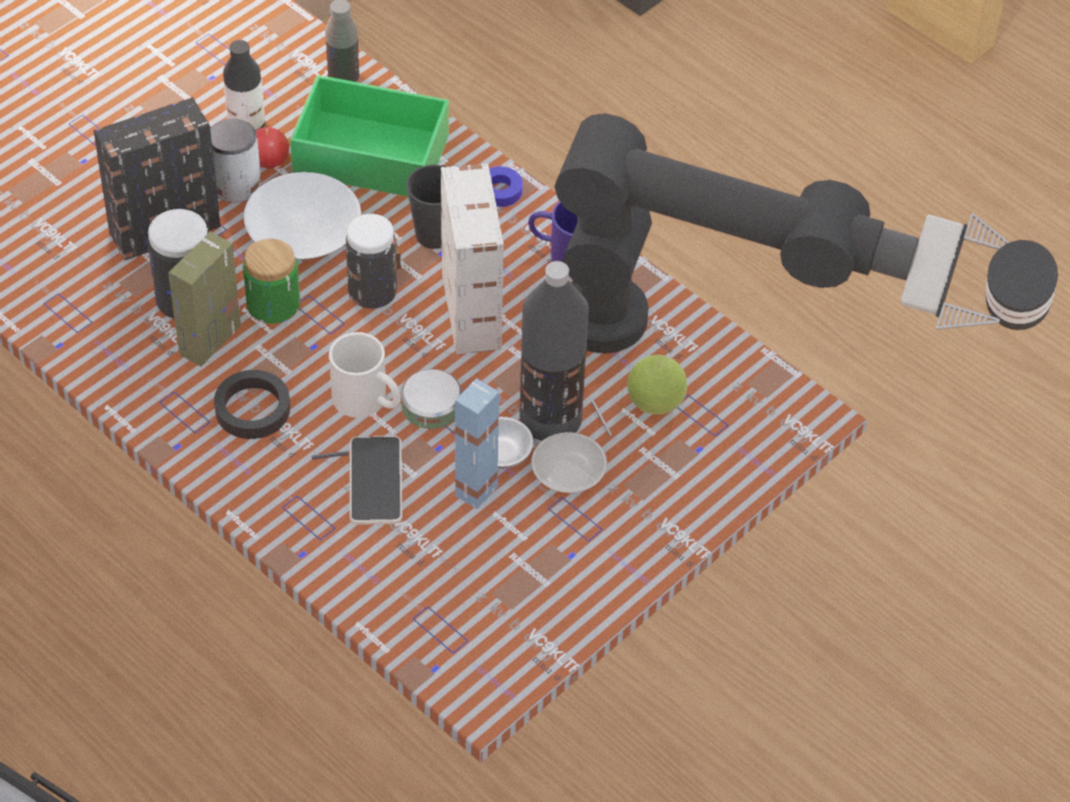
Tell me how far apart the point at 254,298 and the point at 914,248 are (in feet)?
3.065

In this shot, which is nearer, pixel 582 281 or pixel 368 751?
pixel 582 281

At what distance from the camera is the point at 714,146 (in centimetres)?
523.8

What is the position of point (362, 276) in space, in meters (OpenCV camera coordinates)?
(-0.244, -0.176, 3.738)

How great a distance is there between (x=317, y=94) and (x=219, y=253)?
1.537ft

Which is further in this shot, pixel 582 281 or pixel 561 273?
pixel 582 281

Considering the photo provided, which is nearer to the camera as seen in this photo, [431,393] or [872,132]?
[431,393]

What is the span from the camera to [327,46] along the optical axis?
4006 mm

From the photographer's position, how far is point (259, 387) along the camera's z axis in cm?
369.8

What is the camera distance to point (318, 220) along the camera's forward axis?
12.785 feet

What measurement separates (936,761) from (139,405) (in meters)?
1.518

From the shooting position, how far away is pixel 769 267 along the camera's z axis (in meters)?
5.041

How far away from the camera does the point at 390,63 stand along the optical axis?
5363mm

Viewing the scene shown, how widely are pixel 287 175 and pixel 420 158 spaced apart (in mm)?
209

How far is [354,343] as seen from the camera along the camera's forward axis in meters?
3.660

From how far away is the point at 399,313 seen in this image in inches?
149.36

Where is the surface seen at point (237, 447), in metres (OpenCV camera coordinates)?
(-0.410, 0.064, 3.636)
